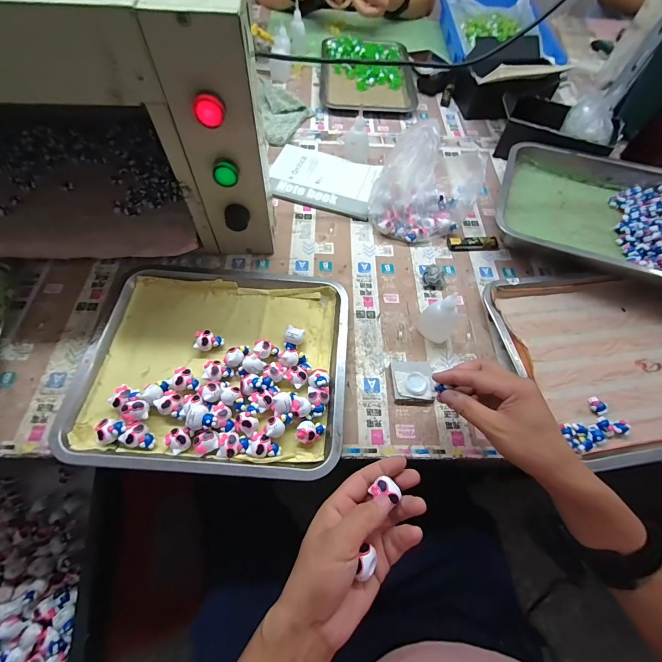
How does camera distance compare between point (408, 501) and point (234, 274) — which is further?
point (234, 274)

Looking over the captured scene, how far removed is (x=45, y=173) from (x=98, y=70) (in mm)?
367

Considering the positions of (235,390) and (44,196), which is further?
(44,196)

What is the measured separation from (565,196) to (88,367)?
2.510 ft

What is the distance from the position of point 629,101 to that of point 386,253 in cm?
48.6

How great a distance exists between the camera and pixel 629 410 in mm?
399

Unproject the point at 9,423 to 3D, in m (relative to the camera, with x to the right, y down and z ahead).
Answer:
(-0.360, 0.104, 0.366)

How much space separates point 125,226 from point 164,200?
0.233 feet

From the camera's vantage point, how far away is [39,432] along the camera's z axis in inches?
14.19

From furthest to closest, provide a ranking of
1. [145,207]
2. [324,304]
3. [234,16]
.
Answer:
[145,207] → [324,304] → [234,16]

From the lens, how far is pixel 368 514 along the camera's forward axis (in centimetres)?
26.3

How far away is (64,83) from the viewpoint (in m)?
0.296

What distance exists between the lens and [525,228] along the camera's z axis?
543 millimetres

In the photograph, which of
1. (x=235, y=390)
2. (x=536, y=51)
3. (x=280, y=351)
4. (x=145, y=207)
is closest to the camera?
(x=235, y=390)

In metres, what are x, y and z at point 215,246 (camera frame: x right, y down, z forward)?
(-0.169, -0.123, 0.477)

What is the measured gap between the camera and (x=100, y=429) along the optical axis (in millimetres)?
340

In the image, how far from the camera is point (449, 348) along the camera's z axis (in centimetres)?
44.2

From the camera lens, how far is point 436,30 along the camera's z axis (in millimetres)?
841

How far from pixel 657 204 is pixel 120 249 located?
83.0 centimetres

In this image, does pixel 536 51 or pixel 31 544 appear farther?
pixel 536 51

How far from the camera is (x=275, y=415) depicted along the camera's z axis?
0.360 metres

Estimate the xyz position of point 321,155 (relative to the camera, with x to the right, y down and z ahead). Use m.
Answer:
(-0.017, -0.325, 0.607)

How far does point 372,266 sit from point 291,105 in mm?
414
